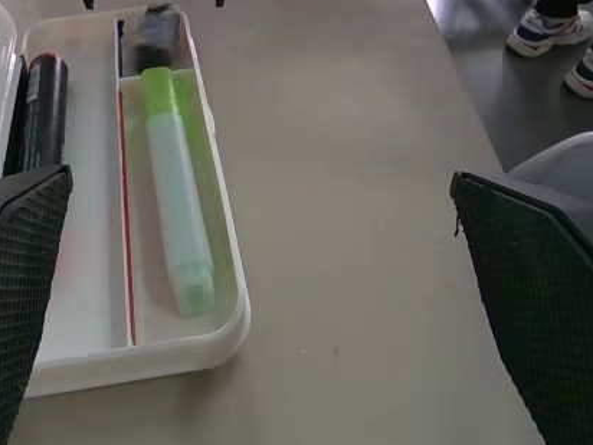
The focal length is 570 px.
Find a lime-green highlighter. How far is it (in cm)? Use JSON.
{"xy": [189, 261], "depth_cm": 21.3}
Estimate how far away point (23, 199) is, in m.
0.080
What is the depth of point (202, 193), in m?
0.238
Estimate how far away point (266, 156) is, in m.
0.252
